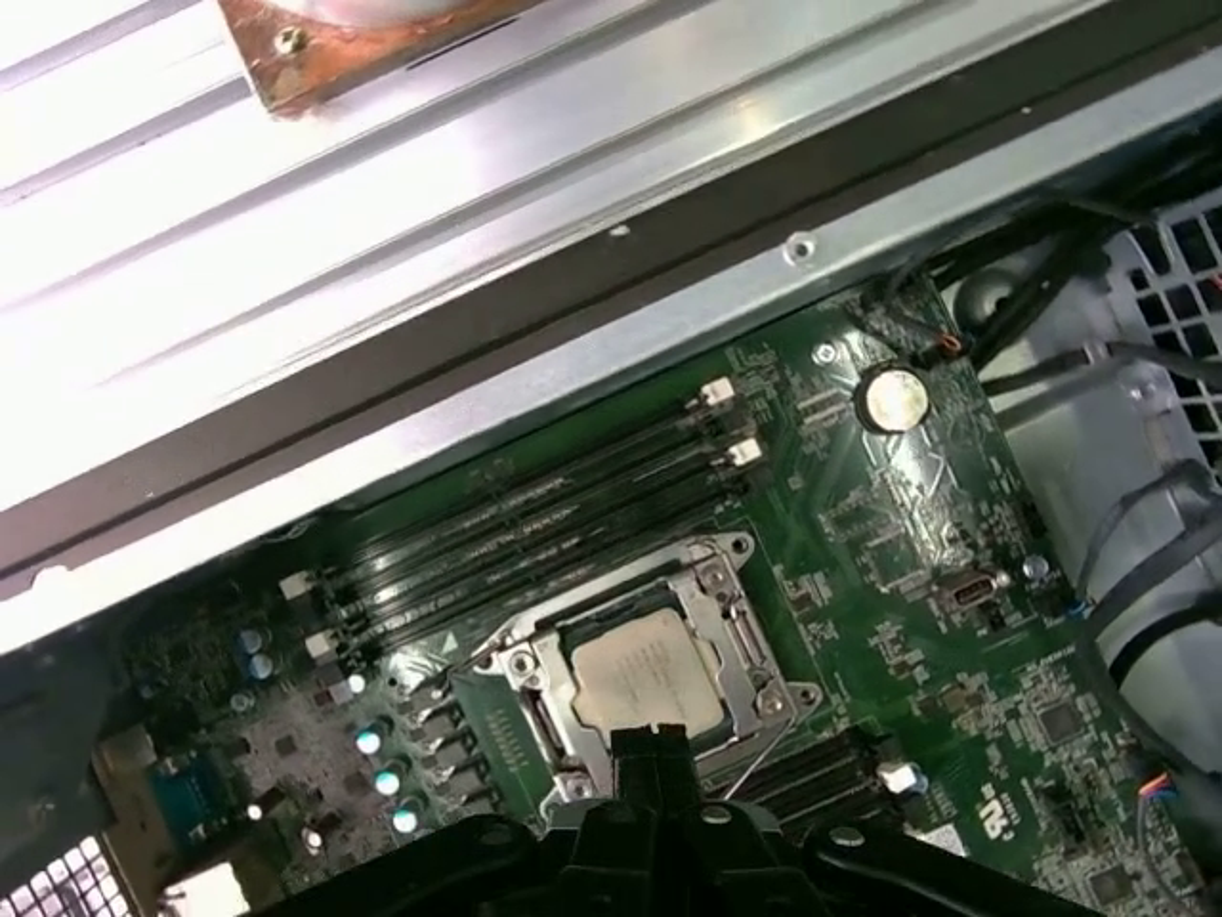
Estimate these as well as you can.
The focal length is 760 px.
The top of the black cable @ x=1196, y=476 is 0.059 metres above the table.
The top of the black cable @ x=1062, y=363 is 0.015 metres above the table.
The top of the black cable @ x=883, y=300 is 0.051 metres above the table.
